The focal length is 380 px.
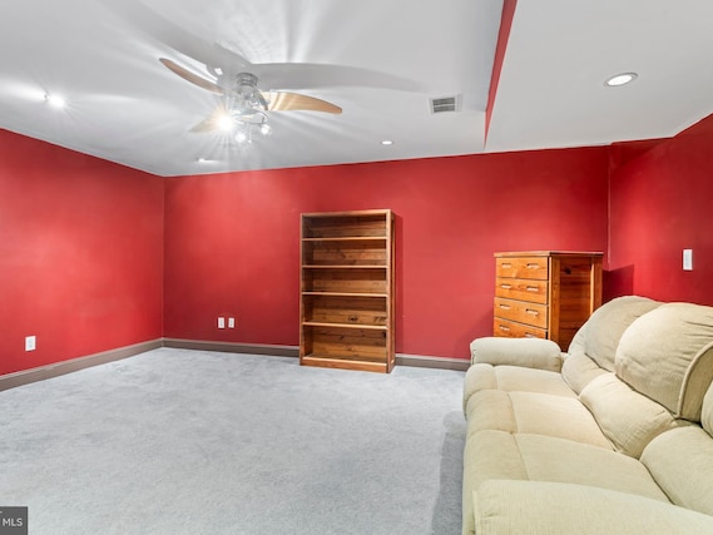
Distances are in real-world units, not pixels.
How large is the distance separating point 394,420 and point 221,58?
2496mm

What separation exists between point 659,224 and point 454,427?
81.5 inches

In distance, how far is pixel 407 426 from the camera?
2.54 meters

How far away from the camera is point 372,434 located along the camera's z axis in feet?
7.92

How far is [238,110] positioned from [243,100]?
8cm

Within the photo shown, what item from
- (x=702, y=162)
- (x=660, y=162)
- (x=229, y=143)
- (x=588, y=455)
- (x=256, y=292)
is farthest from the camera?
(x=256, y=292)

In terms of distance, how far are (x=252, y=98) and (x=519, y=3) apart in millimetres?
1504

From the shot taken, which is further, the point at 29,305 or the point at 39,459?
the point at 29,305

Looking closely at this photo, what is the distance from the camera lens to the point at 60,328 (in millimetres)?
3579

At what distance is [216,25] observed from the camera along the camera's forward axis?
178cm

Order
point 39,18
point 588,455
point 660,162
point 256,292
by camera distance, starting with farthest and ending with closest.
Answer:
1. point 256,292
2. point 660,162
3. point 39,18
4. point 588,455

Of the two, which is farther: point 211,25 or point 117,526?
point 211,25

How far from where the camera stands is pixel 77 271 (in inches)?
148

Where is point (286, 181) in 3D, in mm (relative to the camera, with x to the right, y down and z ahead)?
(-837, -1023, 4439)

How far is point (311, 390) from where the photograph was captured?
3.24m

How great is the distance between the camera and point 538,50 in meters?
1.73

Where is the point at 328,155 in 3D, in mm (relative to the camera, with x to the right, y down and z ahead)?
(-299, -1183, 3995)

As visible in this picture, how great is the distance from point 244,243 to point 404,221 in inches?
76.7

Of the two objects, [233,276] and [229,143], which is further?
[233,276]

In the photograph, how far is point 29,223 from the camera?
3322 mm

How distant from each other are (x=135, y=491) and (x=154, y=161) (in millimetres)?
3491

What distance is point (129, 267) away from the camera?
435 centimetres

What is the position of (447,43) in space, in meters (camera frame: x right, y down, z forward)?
(0.47, -1.15, 1.96)
